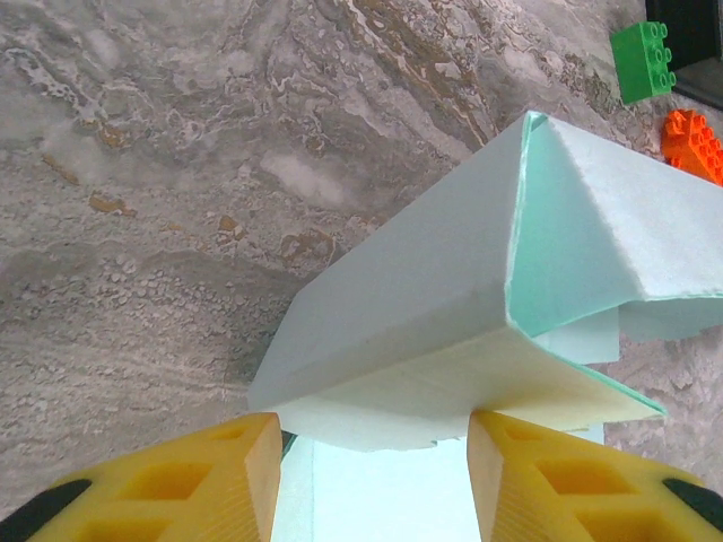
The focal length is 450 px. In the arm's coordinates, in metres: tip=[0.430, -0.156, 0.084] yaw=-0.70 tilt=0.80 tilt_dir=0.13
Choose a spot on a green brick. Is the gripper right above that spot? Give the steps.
Green brick: at (641, 55)
Spot straight below the gripper: (325, 420)
Offset right in the image ≈ 0.247 m
Offset up in the image ≈ 0.197 m
Image right, in the arm's axes = (cos(yaw), sin(yaw)) = (cos(-0.70), sin(-0.70)) = (0.765, -0.644)
Image up, in the arm's axes = (-sin(yaw), cos(yaw)) = (0.644, 0.765)
Move = offset right × image right + offset up × image up = 0.247 × (0.765, -0.644) + 0.197 × (0.644, 0.765) = (0.316, -0.008) m
Target = tip + move = (0.430, -0.156) + (0.316, -0.008) = (0.746, -0.164) m
Length of the move = √(0.316² + (-0.008)²) = 0.316 m
Lined up (within 0.02 m)? 0.316 ≥ 0.02, so no
